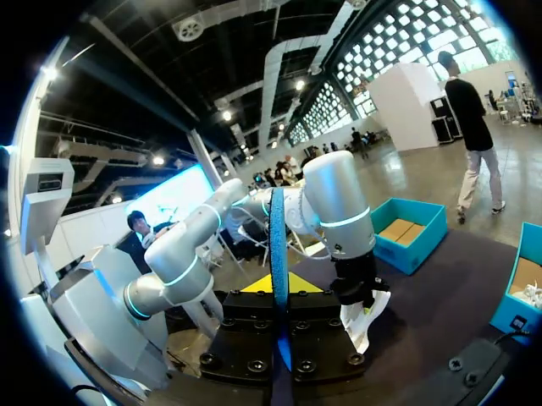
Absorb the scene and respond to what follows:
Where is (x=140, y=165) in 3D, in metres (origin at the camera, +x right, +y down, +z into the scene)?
(-5.267, -1.573, 4.876)

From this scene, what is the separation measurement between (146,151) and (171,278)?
6.687 metres

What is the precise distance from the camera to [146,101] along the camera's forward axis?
3052 millimetres

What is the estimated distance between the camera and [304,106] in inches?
288.65

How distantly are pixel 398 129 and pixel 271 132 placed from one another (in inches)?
211.01

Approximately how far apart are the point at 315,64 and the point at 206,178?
6179 mm

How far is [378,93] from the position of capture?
14.683 ft

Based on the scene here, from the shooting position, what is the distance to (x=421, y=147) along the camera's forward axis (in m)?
4.147

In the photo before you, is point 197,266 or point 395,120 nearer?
point 197,266

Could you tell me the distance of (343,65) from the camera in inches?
205.91

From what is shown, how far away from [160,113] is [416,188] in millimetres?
6447

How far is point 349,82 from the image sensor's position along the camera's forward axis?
5.653 metres

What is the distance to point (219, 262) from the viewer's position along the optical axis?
13.976ft

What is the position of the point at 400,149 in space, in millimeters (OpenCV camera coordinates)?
(4067, -2043, 4993)

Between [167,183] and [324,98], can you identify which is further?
[324,98]

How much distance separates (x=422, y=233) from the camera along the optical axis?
0.497 m

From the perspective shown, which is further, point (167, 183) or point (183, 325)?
point (183, 325)

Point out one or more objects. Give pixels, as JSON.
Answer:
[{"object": "insole", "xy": [279, 245]}]
